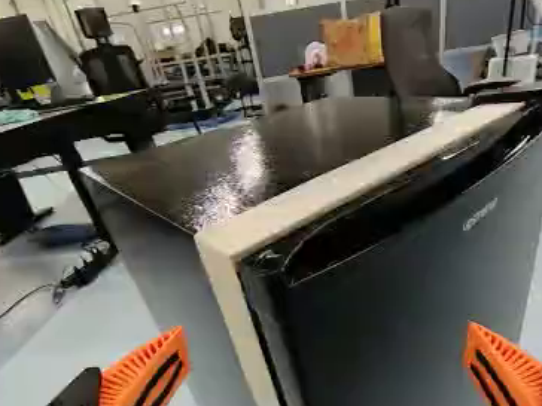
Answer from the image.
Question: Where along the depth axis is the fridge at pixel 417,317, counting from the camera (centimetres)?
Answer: 28.2 centimetres

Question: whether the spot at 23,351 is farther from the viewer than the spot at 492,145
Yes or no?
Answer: yes

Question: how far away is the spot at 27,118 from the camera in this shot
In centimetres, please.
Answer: 176.6 centimetres

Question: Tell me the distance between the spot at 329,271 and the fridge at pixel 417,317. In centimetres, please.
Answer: 13.0 centimetres

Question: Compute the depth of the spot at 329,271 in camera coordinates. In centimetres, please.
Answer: 20.9 centimetres

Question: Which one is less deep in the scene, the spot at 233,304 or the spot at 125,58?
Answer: the spot at 233,304

